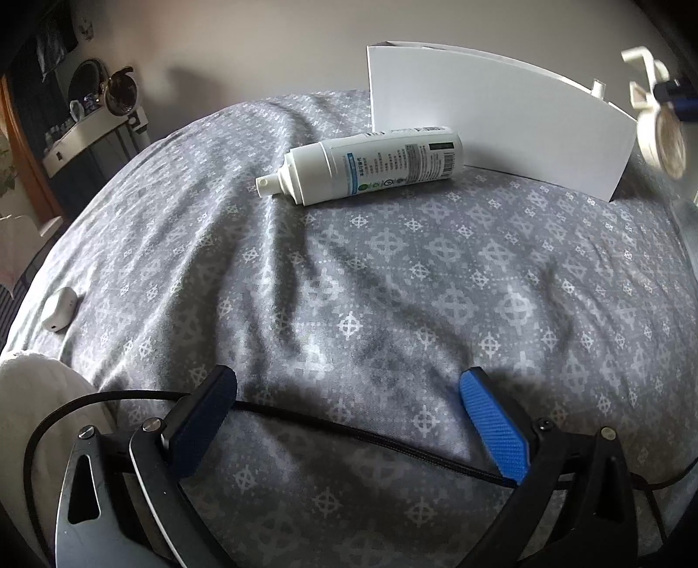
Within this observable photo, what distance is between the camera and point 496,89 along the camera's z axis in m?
0.140

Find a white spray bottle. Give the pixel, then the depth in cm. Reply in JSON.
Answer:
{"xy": [371, 163], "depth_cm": 17.5}

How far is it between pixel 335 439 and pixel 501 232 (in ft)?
0.552

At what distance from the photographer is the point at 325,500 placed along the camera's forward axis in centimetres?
8.7

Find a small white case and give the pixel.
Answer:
(59, 308)

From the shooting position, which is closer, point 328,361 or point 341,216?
point 328,361

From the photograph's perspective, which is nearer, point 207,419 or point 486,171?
point 207,419

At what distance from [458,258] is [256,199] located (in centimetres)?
16.5

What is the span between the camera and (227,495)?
87 millimetres

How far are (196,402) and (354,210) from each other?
0.521 ft

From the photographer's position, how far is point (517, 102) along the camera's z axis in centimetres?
14.1

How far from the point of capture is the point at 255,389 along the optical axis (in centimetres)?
11.9

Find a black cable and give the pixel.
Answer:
[349, 431]

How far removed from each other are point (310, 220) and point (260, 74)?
1074mm

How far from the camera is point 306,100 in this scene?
37.5cm

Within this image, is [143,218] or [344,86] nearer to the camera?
[143,218]

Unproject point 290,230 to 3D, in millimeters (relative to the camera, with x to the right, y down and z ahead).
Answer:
(-38, -40, 180)

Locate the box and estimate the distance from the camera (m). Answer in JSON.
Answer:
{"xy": [502, 118], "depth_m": 0.158}

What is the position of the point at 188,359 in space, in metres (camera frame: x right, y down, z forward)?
(-0.087, 0.039, 0.127)

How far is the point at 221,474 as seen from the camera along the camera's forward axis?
0.094 metres

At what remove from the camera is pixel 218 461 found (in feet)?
0.319
